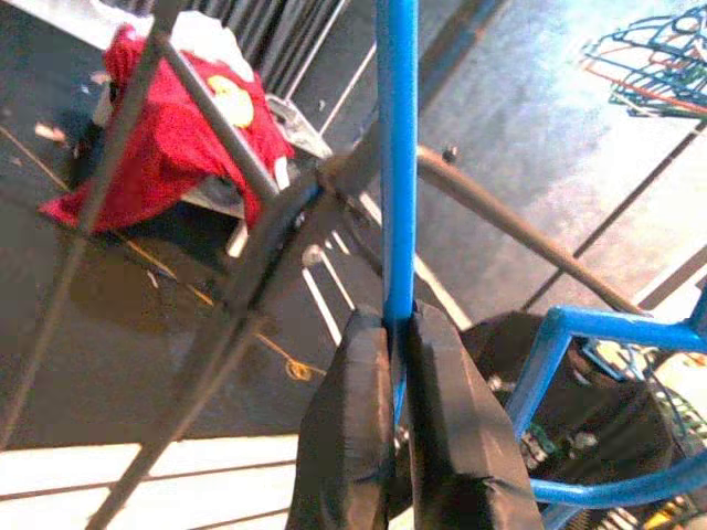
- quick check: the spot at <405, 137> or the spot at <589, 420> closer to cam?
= spot at <405, 137>
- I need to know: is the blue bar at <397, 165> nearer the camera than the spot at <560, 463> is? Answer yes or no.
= yes
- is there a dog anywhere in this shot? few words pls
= No, no dog.
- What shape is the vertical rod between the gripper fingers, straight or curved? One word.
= Straight
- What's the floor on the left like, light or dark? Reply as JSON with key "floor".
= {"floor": "dark"}
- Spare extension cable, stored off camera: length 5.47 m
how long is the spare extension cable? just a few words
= 5.47 m
